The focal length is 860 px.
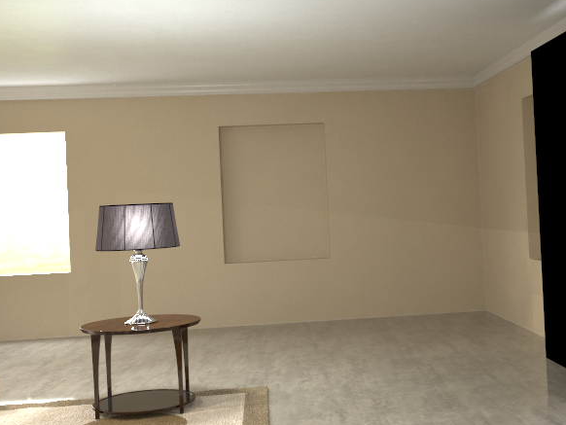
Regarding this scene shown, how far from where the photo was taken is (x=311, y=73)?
316 inches

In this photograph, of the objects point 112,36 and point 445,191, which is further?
point 445,191

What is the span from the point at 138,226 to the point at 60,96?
3.91m

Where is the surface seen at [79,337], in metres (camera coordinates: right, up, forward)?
(-1.89, -1.17, 8.29)

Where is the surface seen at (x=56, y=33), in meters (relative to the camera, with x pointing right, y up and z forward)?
(-1.51, 1.21, 5.93)

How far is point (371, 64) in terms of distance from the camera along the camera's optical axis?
25.0 ft

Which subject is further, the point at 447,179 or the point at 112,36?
the point at 447,179

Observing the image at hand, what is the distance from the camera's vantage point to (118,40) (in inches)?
245

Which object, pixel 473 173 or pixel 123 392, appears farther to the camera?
pixel 473 173

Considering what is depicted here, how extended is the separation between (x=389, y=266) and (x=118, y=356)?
9.22ft

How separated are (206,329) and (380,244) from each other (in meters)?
1.87

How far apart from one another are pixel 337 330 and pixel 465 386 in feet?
8.87

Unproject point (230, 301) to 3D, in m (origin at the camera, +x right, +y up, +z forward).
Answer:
(-0.50, -0.86, 8.45)

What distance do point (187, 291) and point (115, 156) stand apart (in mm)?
1466

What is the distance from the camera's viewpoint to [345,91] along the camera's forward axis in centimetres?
846

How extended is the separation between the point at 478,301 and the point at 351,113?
2.27m

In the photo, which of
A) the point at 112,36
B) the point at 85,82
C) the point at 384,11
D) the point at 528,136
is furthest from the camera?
the point at 85,82

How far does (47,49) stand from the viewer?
6478 millimetres

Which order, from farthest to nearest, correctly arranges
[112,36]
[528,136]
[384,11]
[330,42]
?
[528,136] → [330,42] → [112,36] → [384,11]

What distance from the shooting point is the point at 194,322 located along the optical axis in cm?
497

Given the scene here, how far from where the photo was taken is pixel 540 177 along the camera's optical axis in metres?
5.81

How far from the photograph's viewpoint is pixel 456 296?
850 cm

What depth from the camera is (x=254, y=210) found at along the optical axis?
28.2ft
